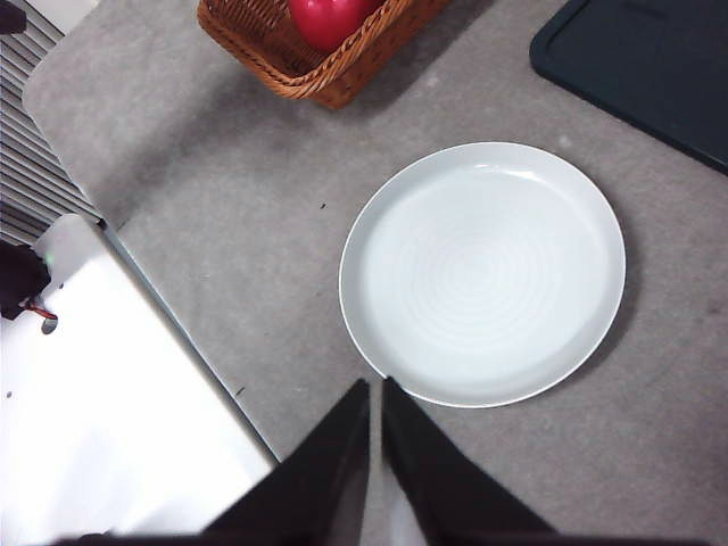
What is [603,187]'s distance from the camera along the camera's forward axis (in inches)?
13.47

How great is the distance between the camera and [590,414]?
11.69 inches

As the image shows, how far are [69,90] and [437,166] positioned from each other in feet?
1.622

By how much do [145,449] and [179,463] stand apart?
0.116 ft

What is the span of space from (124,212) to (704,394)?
0.493 meters

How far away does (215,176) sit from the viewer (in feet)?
1.562

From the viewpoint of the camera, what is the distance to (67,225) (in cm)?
52.3

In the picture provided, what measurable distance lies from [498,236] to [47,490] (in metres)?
0.409

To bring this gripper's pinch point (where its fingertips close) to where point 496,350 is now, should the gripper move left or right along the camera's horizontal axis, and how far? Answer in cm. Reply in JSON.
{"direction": "right", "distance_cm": 7.7}

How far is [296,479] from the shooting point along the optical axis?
78mm

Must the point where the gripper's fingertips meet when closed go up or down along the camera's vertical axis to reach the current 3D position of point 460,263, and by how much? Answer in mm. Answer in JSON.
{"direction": "up", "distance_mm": 35}

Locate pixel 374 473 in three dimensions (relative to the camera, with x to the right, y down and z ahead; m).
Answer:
(0.001, 0.130, 0.329)

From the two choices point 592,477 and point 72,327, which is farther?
point 72,327

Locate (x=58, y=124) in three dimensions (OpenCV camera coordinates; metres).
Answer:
(-0.365, -0.171, 0.597)

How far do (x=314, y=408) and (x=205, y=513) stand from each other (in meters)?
0.105

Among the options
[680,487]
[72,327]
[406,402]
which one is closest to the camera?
[406,402]

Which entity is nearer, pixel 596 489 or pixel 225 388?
pixel 596 489

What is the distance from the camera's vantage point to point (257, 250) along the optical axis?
1.401 ft

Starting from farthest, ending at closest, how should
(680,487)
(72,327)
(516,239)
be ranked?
(72,327), (516,239), (680,487)

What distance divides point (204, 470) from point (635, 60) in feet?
1.387

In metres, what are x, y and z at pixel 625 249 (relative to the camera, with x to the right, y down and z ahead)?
(0.149, -0.013, 0.305)

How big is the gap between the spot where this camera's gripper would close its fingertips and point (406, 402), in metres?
0.018

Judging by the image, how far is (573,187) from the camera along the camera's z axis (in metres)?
0.336

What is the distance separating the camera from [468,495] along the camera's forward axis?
0.074m

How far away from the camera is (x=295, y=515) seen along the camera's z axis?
2.74 inches

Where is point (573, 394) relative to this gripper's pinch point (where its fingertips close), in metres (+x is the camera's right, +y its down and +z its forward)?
(0.117, 0.043, 0.181)

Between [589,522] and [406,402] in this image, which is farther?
[589,522]
